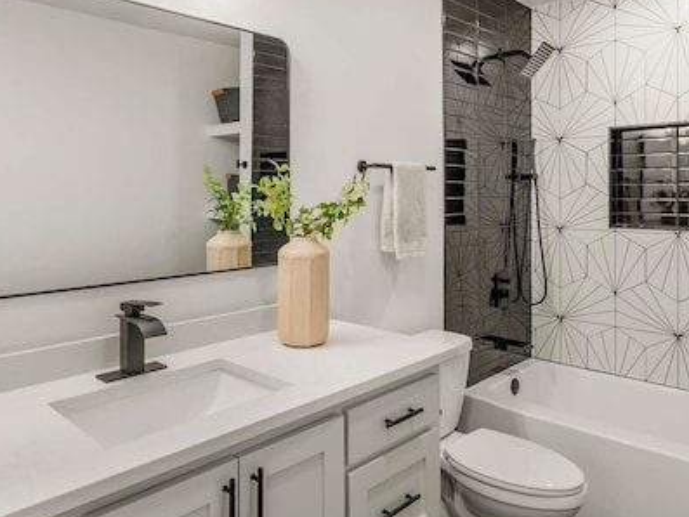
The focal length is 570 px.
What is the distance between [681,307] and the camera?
292 centimetres

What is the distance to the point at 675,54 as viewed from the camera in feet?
9.19

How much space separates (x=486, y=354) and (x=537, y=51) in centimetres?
176

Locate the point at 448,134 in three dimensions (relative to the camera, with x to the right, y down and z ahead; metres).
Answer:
(0.50, -0.60, 2.72)

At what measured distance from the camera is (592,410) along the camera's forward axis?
10.4 ft

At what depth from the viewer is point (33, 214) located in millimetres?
1369

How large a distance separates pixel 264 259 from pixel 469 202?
4.51ft

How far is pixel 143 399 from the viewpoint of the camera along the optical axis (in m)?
1.45

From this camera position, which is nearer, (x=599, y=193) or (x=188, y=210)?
(x=188, y=210)

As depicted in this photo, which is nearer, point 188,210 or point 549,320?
point 188,210

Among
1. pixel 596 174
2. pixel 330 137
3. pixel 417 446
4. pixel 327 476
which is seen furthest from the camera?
pixel 596 174

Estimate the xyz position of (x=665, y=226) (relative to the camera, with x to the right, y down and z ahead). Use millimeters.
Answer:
(1646, -173, 2952)

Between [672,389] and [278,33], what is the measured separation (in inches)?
100

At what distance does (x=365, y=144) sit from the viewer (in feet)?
7.39

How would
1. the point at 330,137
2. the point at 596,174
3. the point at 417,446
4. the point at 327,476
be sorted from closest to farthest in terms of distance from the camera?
the point at 327,476 → the point at 417,446 → the point at 330,137 → the point at 596,174

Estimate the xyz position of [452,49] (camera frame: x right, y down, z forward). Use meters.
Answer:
(0.53, -1.02, 2.71)

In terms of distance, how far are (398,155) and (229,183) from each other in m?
0.91

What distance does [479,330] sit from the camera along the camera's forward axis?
3.00 metres

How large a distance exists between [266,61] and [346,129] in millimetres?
457

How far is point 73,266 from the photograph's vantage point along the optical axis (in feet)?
4.75

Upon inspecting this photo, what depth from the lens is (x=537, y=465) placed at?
2.14 metres

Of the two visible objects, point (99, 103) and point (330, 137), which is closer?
point (99, 103)

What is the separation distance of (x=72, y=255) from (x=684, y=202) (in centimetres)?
281
